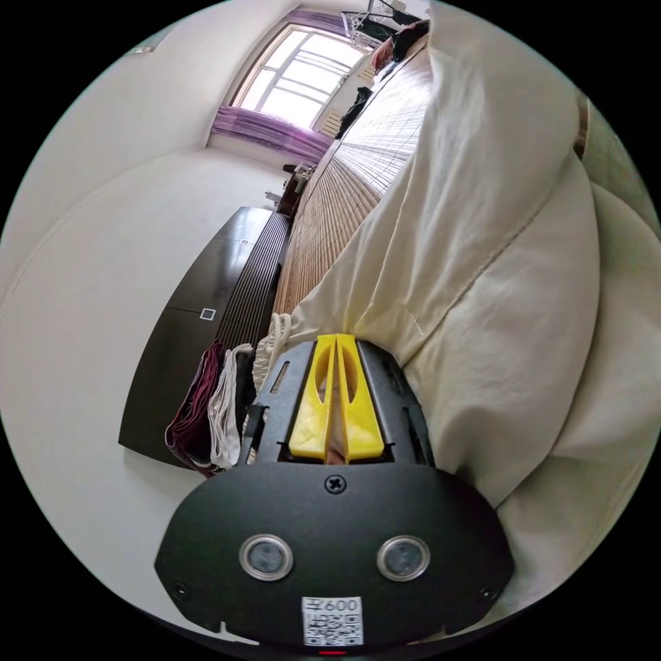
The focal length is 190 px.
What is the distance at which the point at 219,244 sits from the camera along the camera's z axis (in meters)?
1.548

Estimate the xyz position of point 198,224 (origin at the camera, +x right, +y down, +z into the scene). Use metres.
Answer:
(-1.499, -1.255, 1.634)

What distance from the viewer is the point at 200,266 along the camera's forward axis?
1346 millimetres

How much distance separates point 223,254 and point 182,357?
101.8 centimetres

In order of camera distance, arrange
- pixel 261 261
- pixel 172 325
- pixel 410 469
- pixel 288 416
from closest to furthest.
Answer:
pixel 410 469 → pixel 288 416 → pixel 172 325 → pixel 261 261

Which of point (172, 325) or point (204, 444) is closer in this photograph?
point (204, 444)

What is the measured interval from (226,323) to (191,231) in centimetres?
132.7

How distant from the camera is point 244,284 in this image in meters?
1.432

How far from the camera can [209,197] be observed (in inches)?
75.91

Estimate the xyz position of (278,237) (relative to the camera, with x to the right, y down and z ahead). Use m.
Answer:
(-0.613, -1.107, 1.939)

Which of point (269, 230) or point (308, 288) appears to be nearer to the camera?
point (308, 288)

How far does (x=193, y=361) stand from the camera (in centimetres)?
100.3

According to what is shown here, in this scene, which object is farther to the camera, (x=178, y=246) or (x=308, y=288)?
(x=178, y=246)

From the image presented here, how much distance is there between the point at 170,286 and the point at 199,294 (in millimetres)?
319

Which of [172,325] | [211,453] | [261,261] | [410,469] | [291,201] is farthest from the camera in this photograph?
[291,201]

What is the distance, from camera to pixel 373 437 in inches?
2.58

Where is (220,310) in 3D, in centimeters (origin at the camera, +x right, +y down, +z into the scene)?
(-80.0, -19.4, 123.5)

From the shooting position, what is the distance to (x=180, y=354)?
983mm

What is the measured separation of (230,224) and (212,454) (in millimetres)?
2210

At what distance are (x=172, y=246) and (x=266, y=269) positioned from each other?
1008 mm

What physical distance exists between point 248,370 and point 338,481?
608 millimetres

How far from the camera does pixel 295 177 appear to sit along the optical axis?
79.10 inches

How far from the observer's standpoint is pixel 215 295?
50.29 inches
